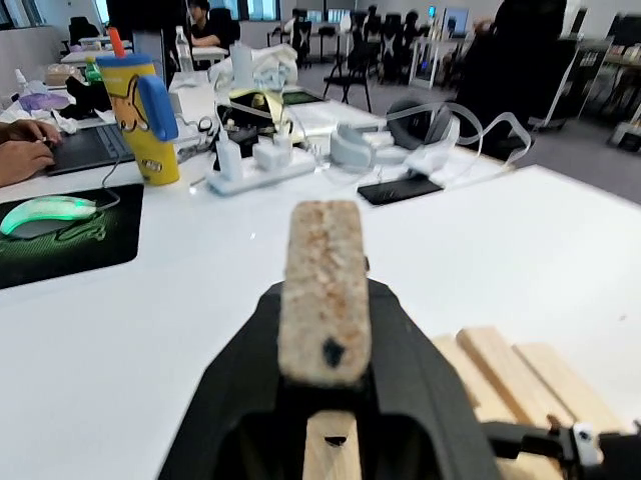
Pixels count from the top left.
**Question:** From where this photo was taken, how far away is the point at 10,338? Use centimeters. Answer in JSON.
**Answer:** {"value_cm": 29.9}

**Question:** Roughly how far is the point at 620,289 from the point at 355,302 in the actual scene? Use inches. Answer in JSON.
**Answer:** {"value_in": 18.4}

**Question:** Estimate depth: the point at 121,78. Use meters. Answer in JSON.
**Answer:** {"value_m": 0.481}

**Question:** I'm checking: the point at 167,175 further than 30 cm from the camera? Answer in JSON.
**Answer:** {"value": true}

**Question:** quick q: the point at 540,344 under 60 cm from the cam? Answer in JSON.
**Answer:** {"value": true}

